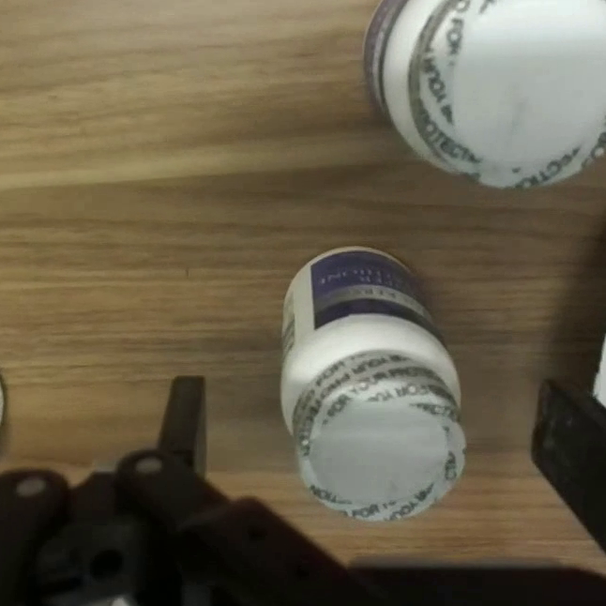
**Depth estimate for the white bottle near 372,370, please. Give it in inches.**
6.1

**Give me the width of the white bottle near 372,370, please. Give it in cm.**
4.3

